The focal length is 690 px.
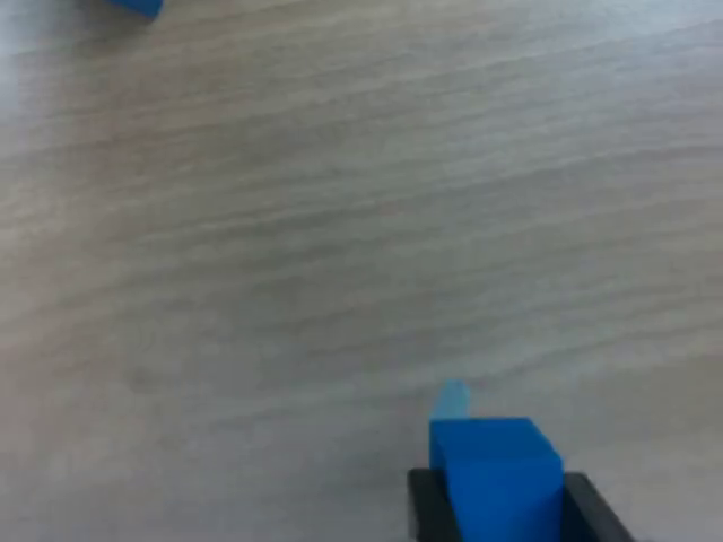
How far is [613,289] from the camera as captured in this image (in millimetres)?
198

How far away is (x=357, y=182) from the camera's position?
185 millimetres

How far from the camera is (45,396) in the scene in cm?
18.9

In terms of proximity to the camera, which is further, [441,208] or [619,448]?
[619,448]

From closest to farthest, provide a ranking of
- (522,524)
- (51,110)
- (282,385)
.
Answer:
(522,524)
(51,110)
(282,385)

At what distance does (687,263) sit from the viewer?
0.199m

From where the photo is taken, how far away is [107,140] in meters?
0.176

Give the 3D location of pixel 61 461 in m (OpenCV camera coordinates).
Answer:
(-0.083, 0.052, 0.194)

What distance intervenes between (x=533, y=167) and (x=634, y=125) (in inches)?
1.15

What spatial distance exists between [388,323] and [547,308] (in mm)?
46

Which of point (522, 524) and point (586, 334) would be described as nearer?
point (522, 524)

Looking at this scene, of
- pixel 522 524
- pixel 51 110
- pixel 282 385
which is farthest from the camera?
pixel 282 385

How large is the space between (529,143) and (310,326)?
78mm

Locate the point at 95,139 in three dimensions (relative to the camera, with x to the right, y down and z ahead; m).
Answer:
(-0.067, -0.034, 0.176)

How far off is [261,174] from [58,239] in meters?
0.055

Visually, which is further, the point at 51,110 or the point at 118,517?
the point at 118,517

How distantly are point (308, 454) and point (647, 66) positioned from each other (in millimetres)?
142

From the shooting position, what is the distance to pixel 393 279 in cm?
19.1

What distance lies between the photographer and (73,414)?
191 mm

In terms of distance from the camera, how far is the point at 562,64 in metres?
0.183

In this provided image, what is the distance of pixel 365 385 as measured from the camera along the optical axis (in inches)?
7.78

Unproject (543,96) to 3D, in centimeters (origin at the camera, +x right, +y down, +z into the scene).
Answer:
(4.9, -4.7, 18.5)

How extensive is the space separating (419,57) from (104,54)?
0.259 feet
